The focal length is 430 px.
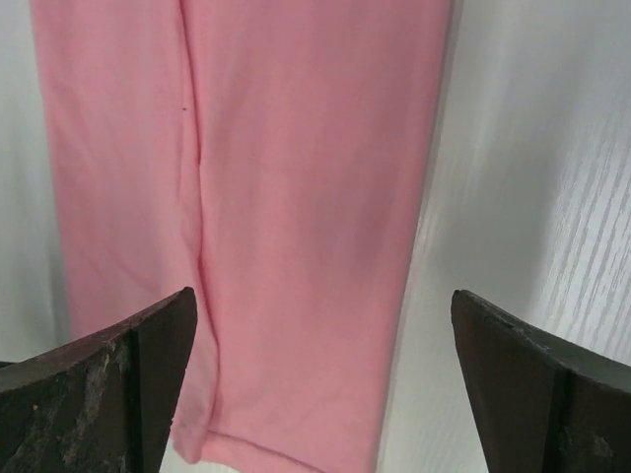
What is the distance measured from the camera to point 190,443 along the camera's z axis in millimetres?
274

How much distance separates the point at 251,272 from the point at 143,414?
4.73 inches

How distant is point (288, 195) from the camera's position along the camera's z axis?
20.6 cm

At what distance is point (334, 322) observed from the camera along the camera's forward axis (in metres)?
0.213

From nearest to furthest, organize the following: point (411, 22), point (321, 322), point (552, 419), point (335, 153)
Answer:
point (552, 419)
point (411, 22)
point (335, 153)
point (321, 322)

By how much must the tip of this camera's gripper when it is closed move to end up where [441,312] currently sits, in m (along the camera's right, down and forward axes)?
(0.054, 0.013, 0.040)

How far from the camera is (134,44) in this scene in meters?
0.220

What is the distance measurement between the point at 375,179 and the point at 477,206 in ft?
0.147

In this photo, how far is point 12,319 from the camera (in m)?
0.323

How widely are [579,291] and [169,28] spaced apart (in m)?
0.220

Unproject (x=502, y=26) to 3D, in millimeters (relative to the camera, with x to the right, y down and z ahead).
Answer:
(69, -78, 154)

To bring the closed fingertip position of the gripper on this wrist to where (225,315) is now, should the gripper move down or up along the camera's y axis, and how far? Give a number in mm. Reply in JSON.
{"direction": "down", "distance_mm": 23}

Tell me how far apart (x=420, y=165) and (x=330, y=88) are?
5.1cm

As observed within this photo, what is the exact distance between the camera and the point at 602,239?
0.156 meters

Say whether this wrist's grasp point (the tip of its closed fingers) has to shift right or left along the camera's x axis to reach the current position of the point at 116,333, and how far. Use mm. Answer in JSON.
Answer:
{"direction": "left", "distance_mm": 50}

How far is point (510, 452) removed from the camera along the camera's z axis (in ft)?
0.326

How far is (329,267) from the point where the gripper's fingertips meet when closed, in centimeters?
5.8

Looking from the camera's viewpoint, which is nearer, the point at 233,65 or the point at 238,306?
the point at 233,65

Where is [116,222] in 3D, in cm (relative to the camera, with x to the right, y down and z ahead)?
(-11.7, -0.8, 25.5)

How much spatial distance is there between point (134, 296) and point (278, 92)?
6.08 inches

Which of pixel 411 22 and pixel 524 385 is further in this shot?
pixel 411 22

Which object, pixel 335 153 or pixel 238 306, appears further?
pixel 238 306

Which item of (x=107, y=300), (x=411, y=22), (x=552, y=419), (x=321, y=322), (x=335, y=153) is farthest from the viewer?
(x=107, y=300)

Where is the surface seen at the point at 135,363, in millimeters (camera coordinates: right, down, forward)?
(-43, 30, 103)

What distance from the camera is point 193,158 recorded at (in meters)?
0.221

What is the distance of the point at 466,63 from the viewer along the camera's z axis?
0.530 feet
